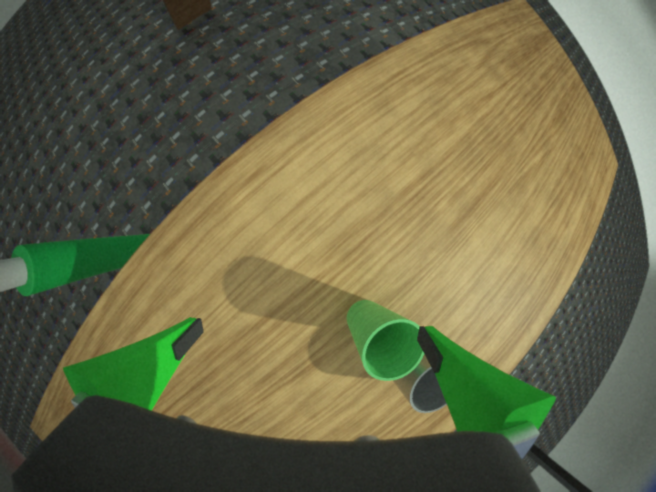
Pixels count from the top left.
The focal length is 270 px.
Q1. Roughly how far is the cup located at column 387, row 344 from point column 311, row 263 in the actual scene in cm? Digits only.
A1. 13.9

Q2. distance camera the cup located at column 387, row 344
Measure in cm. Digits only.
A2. 30.1

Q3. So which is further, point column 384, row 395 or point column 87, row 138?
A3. point column 87, row 138

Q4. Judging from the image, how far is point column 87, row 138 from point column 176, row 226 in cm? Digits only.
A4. 149.5

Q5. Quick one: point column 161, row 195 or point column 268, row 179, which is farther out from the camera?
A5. point column 161, row 195

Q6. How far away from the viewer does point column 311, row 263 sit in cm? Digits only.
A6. 33.2

